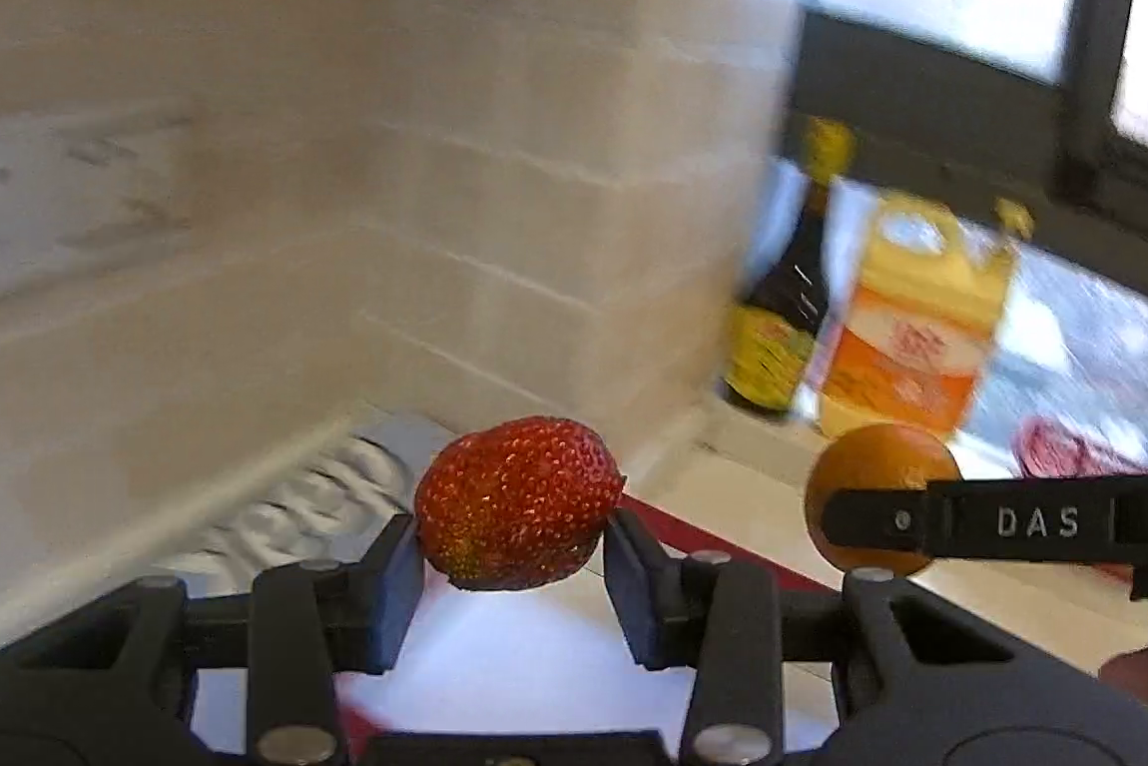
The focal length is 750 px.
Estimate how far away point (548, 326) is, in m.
0.440
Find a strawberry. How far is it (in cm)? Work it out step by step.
Location: (512, 505)
Edge pixels: (499, 425), (541, 583)
Size in pixels = sqrt((541 - 499)**2 + (583 - 425)**2) = 163 px
Real size ~ 3.1 cm
Distance from the camera = focal length * real size / size in pixels = 750 * 3.1 / 163 = 14.3 cm
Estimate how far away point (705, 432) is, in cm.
63.9
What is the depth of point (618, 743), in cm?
6.1
